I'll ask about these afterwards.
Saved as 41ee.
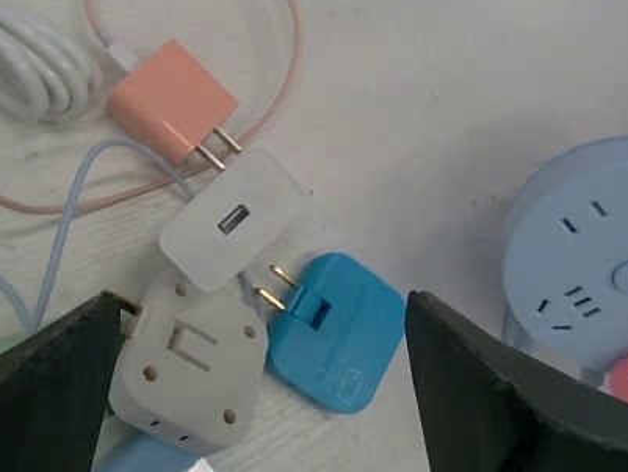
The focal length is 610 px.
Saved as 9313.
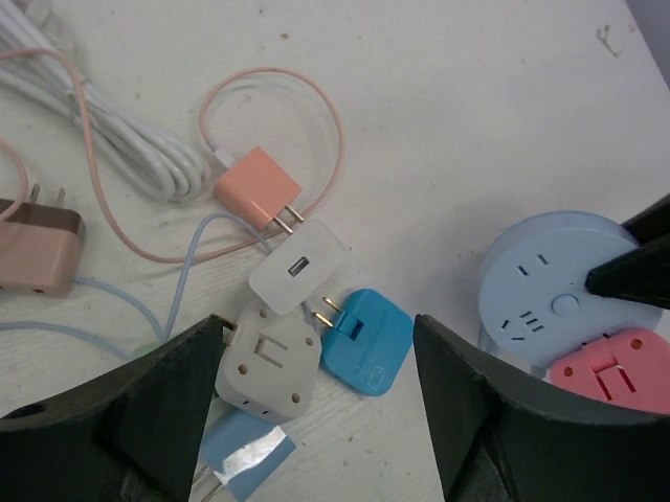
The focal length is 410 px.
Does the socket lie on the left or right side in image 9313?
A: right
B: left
A
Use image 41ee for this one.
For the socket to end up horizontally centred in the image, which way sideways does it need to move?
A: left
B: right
A
